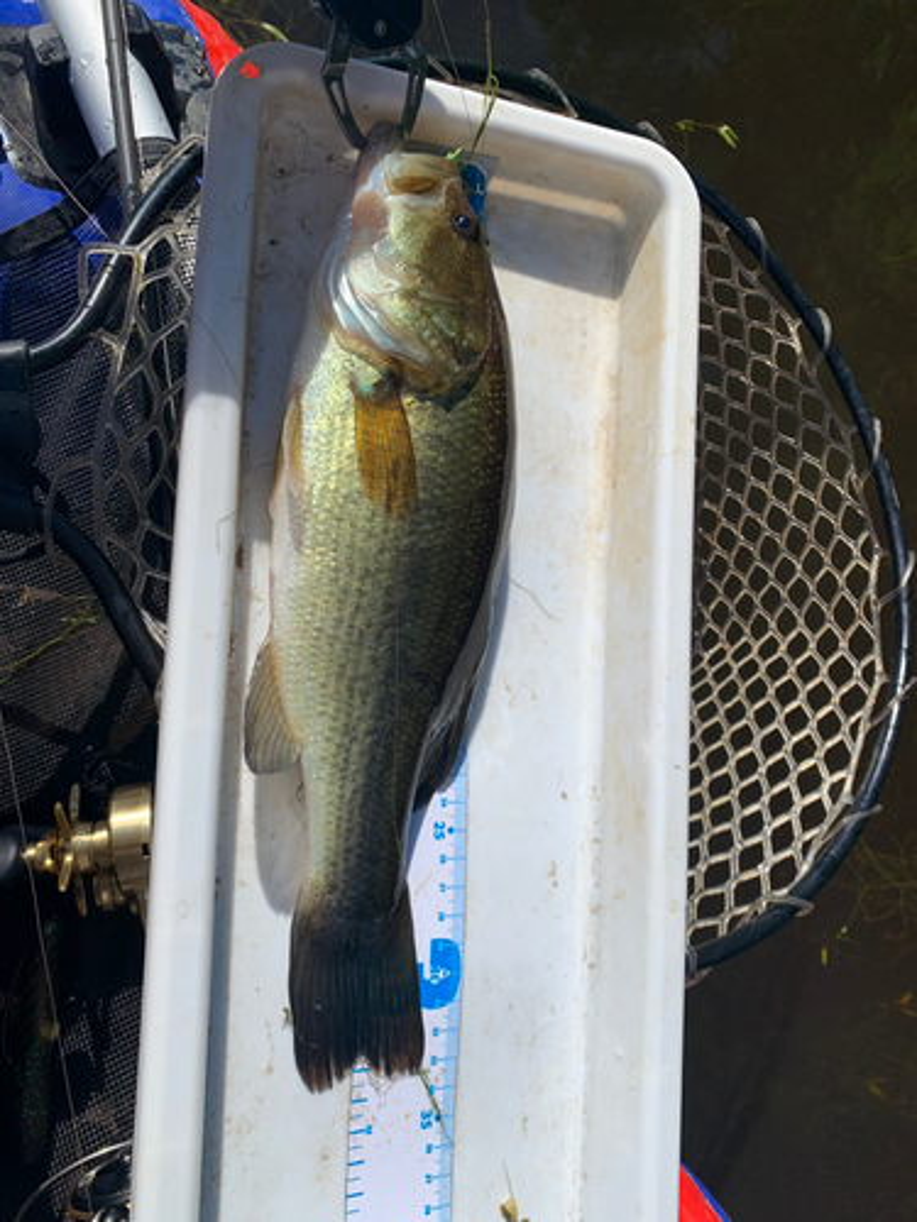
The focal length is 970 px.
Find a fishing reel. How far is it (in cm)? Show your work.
Location: (101, 851)
Endpoints: (35, 871), (150, 824)
Size in pixels = √((150 - 35)² + (871 - 824)²) = 124 px
True size ≈ 4.8 cm
Depth = focal length · true size / size in pixels = 970 · 4.8 / 124 = 37.5 cm
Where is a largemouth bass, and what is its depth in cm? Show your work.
Location: (377, 580)
Endpoints: (326, 1086), (392, 125)
Size in pixels = √((392 - 326)² + (1086 - 125)²) = 963 px
True size ≈ 33.6 cm
Depth = focal length · true size / size in pixels = 970 · 33.6 / 963 = 33.8 cm
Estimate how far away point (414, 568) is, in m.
0.336
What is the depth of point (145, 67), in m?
0.450
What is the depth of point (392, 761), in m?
0.343
